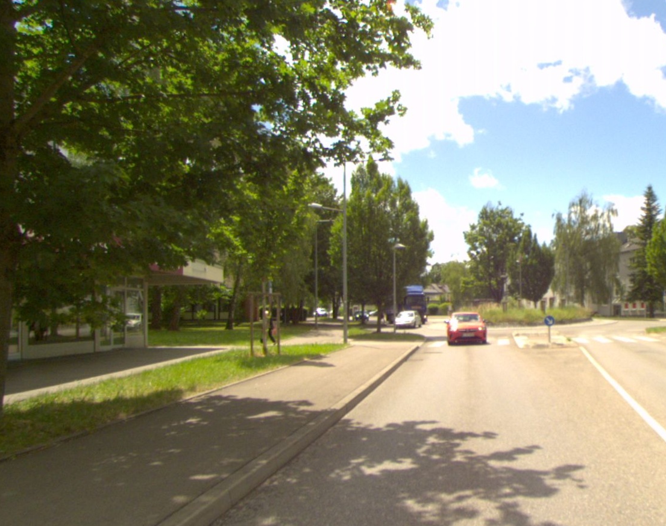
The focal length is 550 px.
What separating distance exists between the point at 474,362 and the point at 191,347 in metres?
14.1

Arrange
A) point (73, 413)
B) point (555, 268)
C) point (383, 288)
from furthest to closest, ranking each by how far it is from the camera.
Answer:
point (555, 268) > point (383, 288) > point (73, 413)

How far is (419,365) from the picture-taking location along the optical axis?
52.3 feet

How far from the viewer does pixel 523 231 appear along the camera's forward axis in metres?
72.7

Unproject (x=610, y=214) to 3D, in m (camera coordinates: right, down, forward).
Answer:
(36.59, -6.85, 66.60)

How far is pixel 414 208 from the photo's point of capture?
106ft

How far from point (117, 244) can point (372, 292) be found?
2763 cm

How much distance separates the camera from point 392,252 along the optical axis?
3124 centimetres

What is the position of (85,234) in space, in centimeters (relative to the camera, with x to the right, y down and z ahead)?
(-203, -22, 561)

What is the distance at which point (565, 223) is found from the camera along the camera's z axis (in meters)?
67.8

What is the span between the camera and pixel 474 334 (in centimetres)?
2231

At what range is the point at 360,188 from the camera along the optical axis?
33.2 metres

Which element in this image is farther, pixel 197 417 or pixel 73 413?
pixel 73 413

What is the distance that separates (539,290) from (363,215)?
1388 inches

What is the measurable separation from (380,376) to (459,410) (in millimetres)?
4193

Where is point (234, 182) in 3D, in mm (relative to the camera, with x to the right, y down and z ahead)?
(-1197, -1080, 8313)

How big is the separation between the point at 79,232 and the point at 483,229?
7297 centimetres

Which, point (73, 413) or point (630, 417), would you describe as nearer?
point (630, 417)

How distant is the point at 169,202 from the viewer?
8.12 meters

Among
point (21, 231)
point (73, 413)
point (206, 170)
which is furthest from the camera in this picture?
point (73, 413)

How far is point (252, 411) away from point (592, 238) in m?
66.9

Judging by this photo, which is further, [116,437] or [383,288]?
[383,288]

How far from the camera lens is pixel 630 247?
231ft
